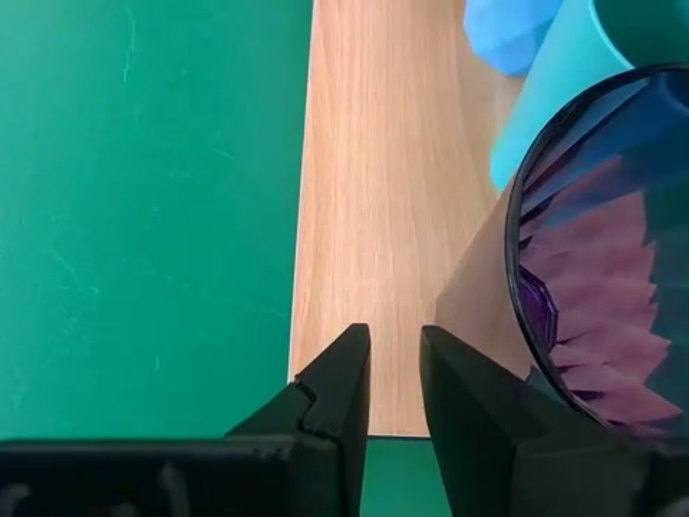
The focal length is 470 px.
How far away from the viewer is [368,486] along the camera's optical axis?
26.9cm

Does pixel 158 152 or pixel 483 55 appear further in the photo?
pixel 158 152

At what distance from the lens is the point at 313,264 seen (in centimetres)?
25.4

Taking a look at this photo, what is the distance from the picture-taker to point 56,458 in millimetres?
35

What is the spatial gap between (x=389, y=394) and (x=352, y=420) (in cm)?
18.1

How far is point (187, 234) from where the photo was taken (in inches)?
12.03

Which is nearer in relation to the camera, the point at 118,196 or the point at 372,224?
the point at 372,224

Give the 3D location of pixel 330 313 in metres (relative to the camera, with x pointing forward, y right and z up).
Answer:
(0.248, -0.007, -0.030)

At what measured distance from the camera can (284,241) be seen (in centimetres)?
30.4

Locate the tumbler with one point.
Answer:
(668,259)

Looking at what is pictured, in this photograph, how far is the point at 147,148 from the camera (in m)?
0.318

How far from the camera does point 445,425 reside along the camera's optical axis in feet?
0.276

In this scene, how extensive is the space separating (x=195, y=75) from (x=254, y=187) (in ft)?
0.313

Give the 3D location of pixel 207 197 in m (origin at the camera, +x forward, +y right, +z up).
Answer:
(0.311, -0.091, 0.040)

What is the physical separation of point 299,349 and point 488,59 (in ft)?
0.668

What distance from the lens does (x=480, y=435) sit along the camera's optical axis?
68 mm

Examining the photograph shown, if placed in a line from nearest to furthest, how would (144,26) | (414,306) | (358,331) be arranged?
(358,331) → (414,306) → (144,26)

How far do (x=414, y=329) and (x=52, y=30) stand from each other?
1.093 feet
